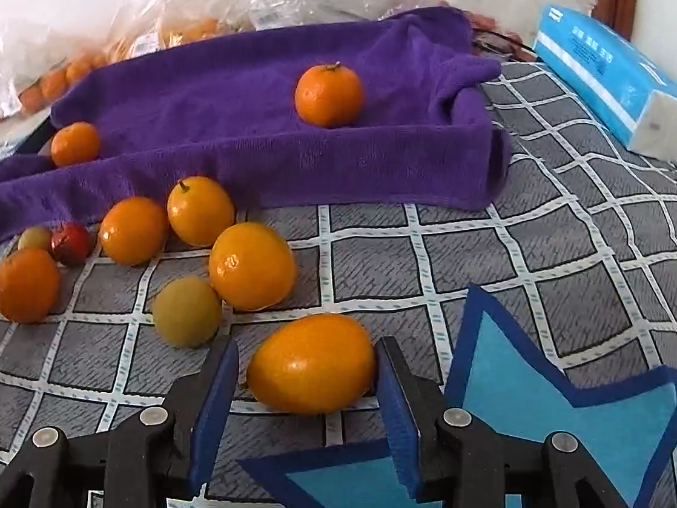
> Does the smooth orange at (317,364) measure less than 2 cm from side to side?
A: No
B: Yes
A
